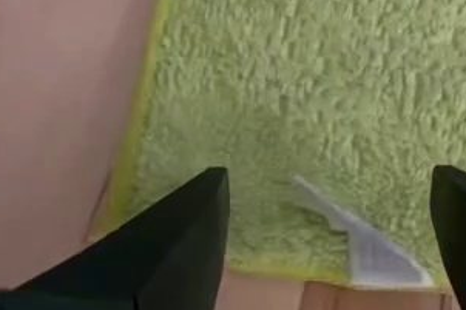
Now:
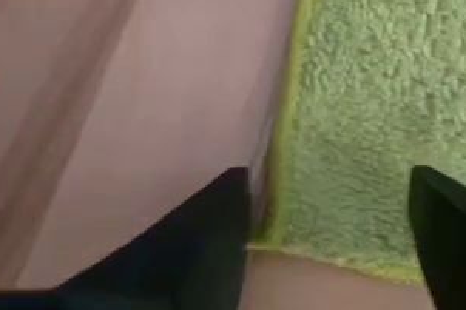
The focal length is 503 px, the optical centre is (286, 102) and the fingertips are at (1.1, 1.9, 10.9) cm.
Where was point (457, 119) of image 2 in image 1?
[308, 120]
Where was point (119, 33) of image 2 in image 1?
out of view
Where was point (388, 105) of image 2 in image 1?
[241, 106]
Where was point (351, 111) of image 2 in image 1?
[204, 111]
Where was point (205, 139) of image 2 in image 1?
[59, 141]
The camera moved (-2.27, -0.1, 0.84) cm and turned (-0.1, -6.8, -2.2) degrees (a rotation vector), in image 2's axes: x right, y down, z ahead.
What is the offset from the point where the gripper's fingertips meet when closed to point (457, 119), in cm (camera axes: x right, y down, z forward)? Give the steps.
In image 1: (308, 120)
Lens distortion: small
Without the rotation = (308, 120) rotated by (0.1, 6.8, 2.2) degrees = (368, 121)
Parallax in x = 368 − 457 = -89 px
Pixels from centre = 368 − 286 = 82 px
Depth = (focal length × move right − pixels from centre × move ahead) / parallax = (503 × (-2.27) − 82 × 0.84) / (-89) = (-1141.81 − 68.88) / (-89) = -1210.69 / (-89) = 13.6 cm
Right of the camera = (x − centre x) × depth / focal length = (457 − 286) × 13.6 / 503 = 4.6 cm
Down from the camera = (y − centre y) × depth / focal length = (119 − 102) × 13.6 / 503 = 0.5 cm
Offset = (right, down, depth) − fingertips = (4.6, 0.5, 13.6) − (1.1, 1.9, 10.9) = (3.5, -1.4, 2.7) cm
Would closing now pinch that exact spot? no
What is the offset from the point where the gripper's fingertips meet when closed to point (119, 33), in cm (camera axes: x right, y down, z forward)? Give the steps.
In image 1: out of view, so can't triangulate
Depth by eye ≈ 13.1 cm
Right of the camera = (x − centre x) × depth / focal length = (119 − 286) × 13.1 / 503 = -4.3 cm
Down from the camera = (y − centre y) × depth / focal length = (33 − 102) × 13.1 / 503 = -1.8 cm
Offset = (right, down, depth) − fingertips = (-4.3, -1.8, 13.1) − (1.1, 1.9, 10.9) = (-5.4, -3.7, 2.2) cm
Would closing now pinch that exact spot? no
